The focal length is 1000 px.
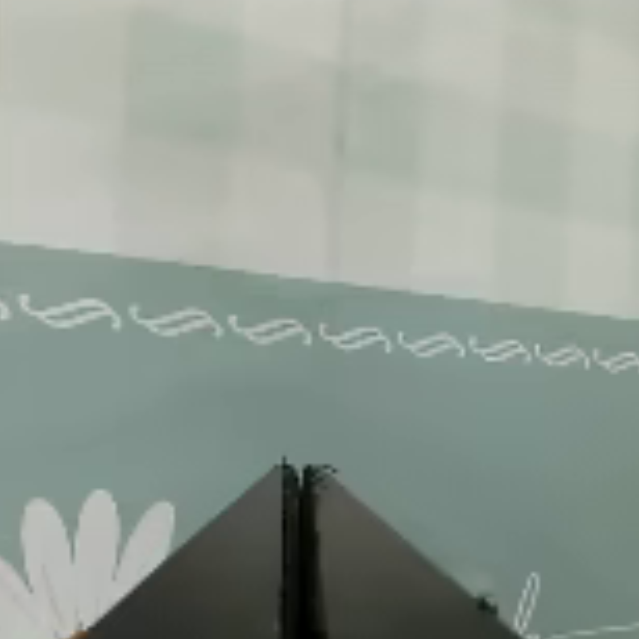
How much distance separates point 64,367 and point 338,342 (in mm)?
99

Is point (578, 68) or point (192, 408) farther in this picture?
point (578, 68)

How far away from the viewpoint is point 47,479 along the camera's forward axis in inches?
11.40

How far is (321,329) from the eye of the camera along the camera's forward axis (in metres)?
0.345

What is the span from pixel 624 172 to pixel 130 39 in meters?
0.227

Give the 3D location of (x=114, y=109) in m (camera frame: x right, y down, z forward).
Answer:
(-0.062, -0.064, 0.305)

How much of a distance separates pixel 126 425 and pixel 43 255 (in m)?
0.057

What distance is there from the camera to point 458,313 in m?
0.381

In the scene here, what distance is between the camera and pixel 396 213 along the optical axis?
1.193 feet

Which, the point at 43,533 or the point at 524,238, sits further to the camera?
the point at 524,238

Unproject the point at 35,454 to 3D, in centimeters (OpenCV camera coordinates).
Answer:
(-8.2, 3.9, 28.8)

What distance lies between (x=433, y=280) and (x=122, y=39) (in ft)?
0.465

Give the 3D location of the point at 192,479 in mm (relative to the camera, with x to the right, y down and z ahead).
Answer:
(-40, 51, 316)

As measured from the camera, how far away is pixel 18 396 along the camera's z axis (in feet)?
0.939

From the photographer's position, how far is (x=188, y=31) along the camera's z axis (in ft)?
1.045

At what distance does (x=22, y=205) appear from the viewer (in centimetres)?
28.9

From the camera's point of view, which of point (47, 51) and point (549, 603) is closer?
point (47, 51)

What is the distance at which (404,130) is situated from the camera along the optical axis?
0.366 m

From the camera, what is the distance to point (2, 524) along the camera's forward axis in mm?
282

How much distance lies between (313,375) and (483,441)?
8.4 cm

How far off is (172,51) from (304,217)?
7.0cm
